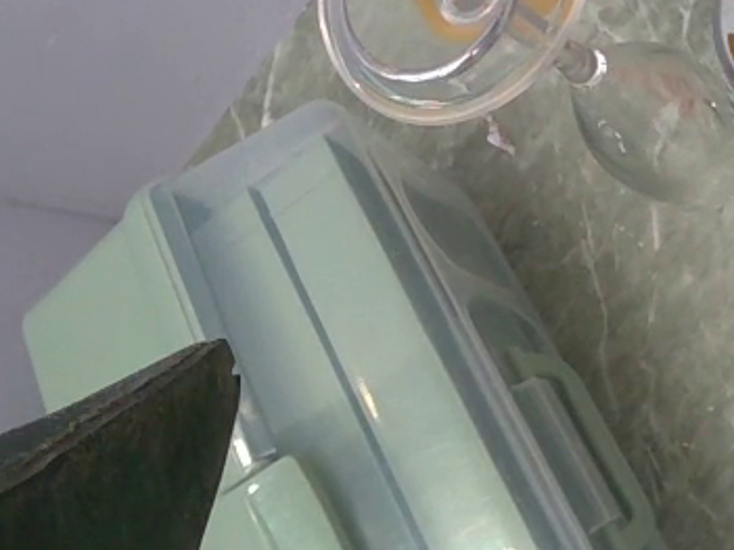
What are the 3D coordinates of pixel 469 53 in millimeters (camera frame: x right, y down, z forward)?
(24, -50, 202)

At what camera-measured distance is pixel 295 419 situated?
0.423 m

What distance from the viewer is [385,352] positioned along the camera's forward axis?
423 mm

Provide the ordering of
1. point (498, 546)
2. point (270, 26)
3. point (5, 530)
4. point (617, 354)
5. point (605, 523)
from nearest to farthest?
point (5, 530)
point (498, 546)
point (605, 523)
point (617, 354)
point (270, 26)

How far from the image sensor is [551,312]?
561 mm

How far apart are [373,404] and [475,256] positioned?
127mm

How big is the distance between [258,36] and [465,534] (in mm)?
472

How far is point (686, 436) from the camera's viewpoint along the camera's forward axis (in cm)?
50.0

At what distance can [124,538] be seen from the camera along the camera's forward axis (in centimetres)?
11.6

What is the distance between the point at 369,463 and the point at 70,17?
1.319 ft

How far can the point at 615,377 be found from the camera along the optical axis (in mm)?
531

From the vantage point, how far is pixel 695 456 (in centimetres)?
49.6

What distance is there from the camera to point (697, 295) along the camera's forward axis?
500 mm

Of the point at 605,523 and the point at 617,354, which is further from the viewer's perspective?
the point at 617,354

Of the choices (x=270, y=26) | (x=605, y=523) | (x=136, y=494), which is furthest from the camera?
(x=270, y=26)

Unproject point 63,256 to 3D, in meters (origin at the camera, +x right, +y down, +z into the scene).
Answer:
(-0.230, -0.015, 0.752)

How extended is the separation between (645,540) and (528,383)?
0.339 feet

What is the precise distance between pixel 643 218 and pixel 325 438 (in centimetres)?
23.7

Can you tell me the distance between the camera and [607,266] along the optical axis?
0.537 metres

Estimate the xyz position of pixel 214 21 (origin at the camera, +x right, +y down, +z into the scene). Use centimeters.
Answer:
(-11.1, -18.9, 70.1)

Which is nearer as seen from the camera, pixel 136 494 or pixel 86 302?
pixel 136 494

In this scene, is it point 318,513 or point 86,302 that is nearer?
point 318,513

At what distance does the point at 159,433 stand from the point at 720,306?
0.429 m
